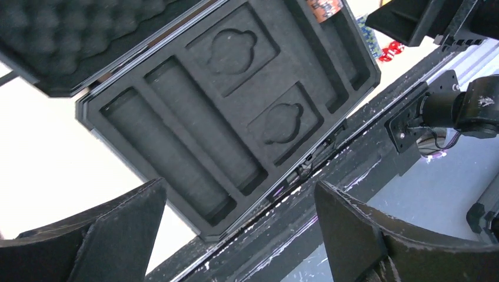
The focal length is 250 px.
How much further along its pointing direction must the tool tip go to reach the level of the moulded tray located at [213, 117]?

13 centimeters

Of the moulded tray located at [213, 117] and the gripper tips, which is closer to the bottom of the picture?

The gripper tips

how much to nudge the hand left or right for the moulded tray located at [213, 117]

Left: 4 centimeters

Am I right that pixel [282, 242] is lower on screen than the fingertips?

Yes

